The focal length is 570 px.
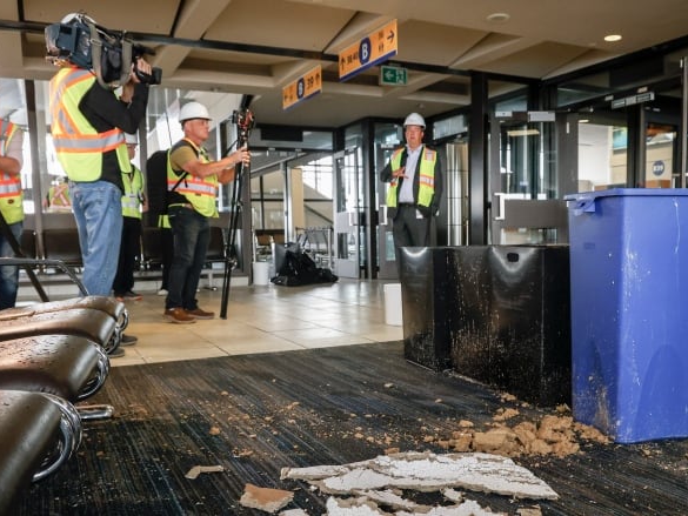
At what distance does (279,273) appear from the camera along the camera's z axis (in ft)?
26.3

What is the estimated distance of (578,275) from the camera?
1.73 m

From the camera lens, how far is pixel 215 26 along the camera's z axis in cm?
523

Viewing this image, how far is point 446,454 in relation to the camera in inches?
59.7

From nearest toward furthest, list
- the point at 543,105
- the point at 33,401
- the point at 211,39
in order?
the point at 33,401
the point at 211,39
the point at 543,105

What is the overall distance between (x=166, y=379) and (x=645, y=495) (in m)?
1.82

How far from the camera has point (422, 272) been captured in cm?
260

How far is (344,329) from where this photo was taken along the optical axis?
12.2 feet

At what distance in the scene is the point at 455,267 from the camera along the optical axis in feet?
8.03

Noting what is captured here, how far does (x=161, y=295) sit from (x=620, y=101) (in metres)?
5.33

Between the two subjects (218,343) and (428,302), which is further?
(218,343)

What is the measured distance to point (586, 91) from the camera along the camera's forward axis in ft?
21.0

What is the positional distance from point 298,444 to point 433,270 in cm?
113

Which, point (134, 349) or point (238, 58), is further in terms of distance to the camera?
point (238, 58)

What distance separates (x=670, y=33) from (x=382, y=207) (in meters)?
4.59

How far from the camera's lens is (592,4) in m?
4.42

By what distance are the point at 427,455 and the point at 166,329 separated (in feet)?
8.75

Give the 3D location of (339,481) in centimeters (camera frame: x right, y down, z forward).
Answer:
(-1, 52, 133)

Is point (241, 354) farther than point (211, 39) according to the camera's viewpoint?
No

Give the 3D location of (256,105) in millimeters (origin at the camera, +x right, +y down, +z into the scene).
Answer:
(-1183, -2075, 7704)

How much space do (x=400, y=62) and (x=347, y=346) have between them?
400cm

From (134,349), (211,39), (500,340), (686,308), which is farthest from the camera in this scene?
(211,39)

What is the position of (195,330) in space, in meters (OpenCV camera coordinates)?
(-0.96, 0.47, 3.69)
